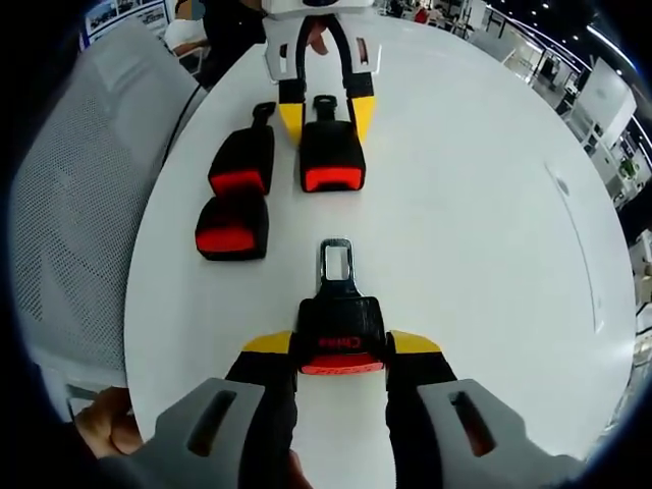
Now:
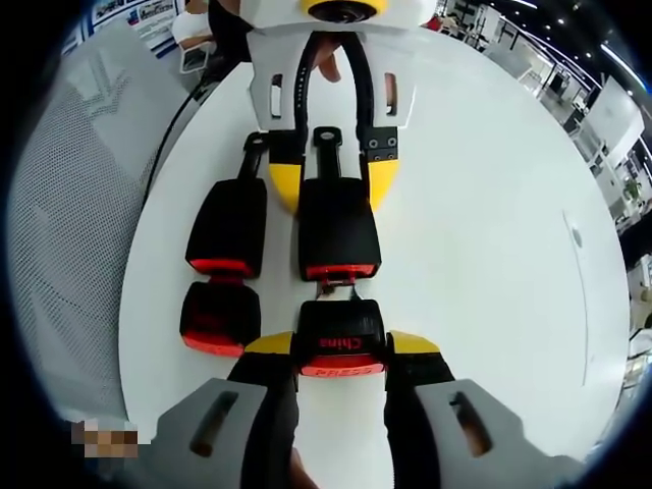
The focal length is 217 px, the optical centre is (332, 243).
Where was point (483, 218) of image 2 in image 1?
[461, 156]
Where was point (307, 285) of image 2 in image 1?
[309, 198]
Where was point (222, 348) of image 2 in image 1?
[234, 241]
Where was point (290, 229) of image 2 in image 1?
[294, 160]
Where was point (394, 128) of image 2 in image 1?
[368, 73]
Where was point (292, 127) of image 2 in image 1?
[295, 77]
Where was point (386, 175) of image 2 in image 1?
[366, 110]
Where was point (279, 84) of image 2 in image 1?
[285, 51]
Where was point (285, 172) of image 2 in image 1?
[291, 109]
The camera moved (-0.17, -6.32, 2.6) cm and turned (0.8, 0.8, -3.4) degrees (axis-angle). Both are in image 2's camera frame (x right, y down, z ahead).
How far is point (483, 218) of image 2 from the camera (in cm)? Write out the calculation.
Same point in image 1: (461, 156)
Lens distortion: too large to triangulate
Depth by eye ~ 17.9 cm
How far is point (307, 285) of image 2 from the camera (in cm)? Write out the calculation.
Same point in image 1: (309, 198)
Lens distortion: small
Corrected for the turn = (309, 198) rotated by (-0.8, -0.8, 3.4) degrees = (309, 200)
Disparity in y = 200 - 285 = -85 px
Pixels from centre = 200 - 243 = -43 px
Depth = (focal length * move down - pixels from centre * move ahead) / disparity = (217 * (-6.32) - (-43) * 2.6) / (-85) = (-1371.44 - (-111.8)) / (-85) = -1259.64 / (-85) = 14.8 cm
